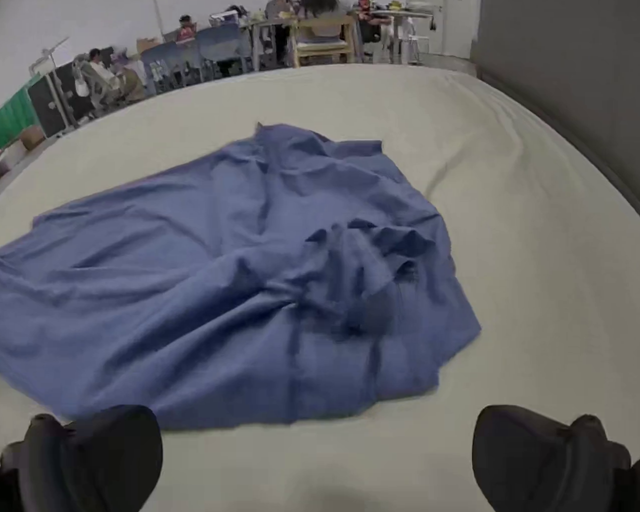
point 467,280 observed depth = 22.8 cm
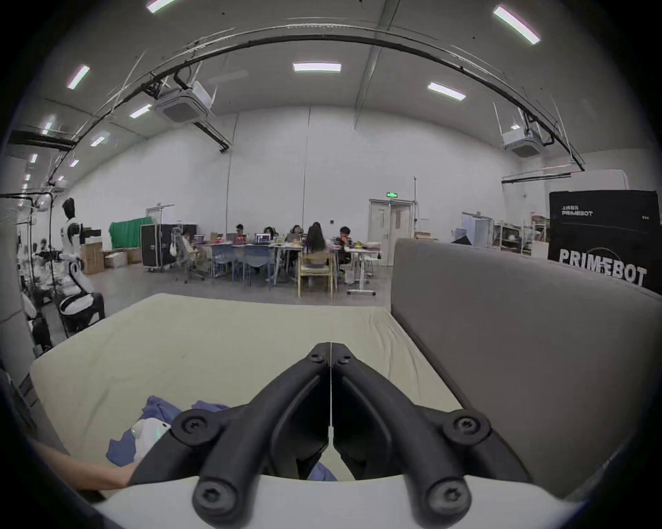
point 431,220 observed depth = 614.7 cm
